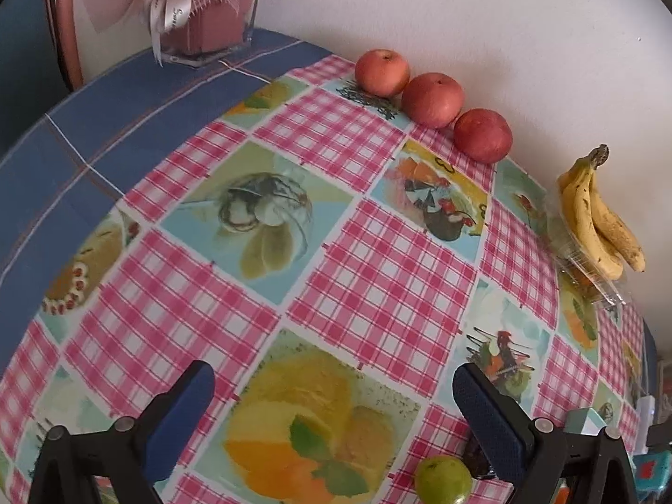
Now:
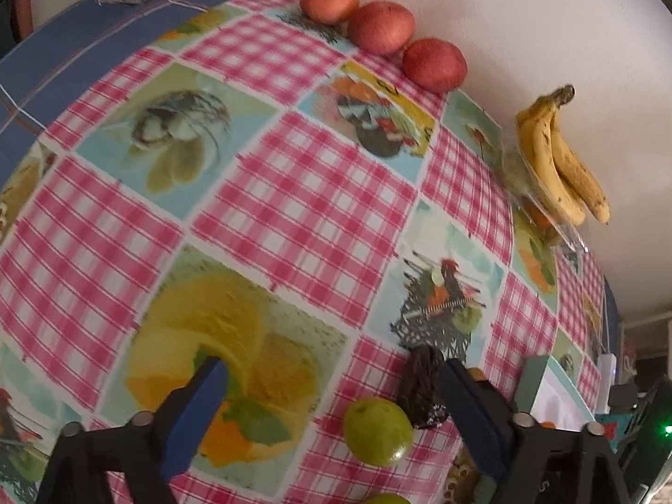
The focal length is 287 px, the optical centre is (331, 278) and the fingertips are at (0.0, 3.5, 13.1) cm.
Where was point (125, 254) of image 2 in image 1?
[224, 333]
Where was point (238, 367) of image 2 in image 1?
[328, 432]
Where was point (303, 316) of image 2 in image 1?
[384, 390]
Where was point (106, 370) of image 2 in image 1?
[204, 434]
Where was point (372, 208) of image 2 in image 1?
[440, 290]
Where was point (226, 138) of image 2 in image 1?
[310, 226]
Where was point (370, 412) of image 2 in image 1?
[439, 467]
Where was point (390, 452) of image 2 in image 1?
[453, 500]
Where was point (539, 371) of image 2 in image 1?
[580, 422]
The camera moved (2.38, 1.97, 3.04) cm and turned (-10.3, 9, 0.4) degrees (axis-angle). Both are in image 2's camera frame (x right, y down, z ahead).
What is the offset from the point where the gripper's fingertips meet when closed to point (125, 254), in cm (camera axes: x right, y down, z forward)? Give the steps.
Same point in image 1: (224, 333)
Lens distortion: too large to triangulate
Depth by eye ≈ 13.6 cm
Right of the camera ≈ -12.1 cm
Down from the camera ≈ -1.4 cm
From the fingertips = (right, down, depth) − fingertips = (-12.1, -1.4, 13.6) − (0.0, 3.5, 13.1) = (-12.1, -4.9, 0.5) cm
Between the fingers? no
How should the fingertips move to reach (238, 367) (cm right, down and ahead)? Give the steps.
Same point in image 1: (328, 432)
Lens distortion: too large to triangulate
Depth by eye ≈ 14.9 cm
Right of the camera ≈ -5.2 cm
Down from the camera ≈ 5.0 cm
From the fingertips = (right, down, depth) − fingertips = (-5.2, 5.0, 14.9) − (0.0, 3.5, 13.1) = (-5.2, 1.5, 1.8) cm
Between the fingers? no
